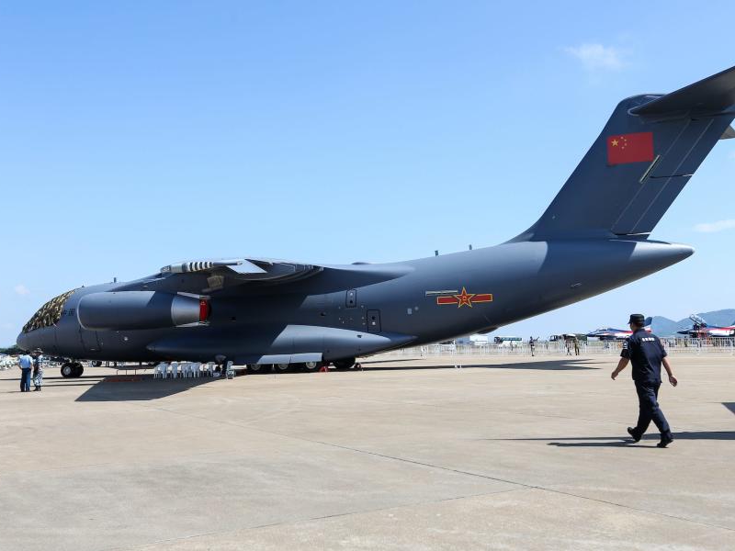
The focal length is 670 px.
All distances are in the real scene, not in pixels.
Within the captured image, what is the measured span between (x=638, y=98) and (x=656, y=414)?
15.9 meters

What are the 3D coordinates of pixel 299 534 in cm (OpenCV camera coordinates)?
(-42, 159, 413)

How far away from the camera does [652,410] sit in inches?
277

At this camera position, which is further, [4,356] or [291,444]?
[4,356]

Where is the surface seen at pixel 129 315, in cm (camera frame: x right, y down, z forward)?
(-731, 123, 2072)

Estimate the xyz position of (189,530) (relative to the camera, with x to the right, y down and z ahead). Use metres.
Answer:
(-1.13, 1.63, 4.30)

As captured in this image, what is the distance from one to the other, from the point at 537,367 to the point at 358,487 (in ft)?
60.9

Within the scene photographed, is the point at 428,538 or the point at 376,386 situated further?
the point at 376,386

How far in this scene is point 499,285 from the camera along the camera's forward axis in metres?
21.2

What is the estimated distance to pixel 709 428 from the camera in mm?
7986

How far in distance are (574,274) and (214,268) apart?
1092 centimetres

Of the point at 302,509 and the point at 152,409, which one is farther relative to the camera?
the point at 152,409

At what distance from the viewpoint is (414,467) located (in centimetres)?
606

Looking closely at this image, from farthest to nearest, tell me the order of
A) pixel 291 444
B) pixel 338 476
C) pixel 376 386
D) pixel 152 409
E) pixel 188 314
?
pixel 188 314 → pixel 376 386 → pixel 152 409 → pixel 291 444 → pixel 338 476

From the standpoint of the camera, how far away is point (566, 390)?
13753mm

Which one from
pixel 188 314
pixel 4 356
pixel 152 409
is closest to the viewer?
pixel 152 409

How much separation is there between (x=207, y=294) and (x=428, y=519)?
19603mm

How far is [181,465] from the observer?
21.8 feet

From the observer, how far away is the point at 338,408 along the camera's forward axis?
38.0 feet

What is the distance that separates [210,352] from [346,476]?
59.0 ft

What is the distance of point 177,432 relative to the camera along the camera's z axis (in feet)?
30.0

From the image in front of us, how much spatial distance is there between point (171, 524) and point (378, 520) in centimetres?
137

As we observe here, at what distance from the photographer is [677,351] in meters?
42.9
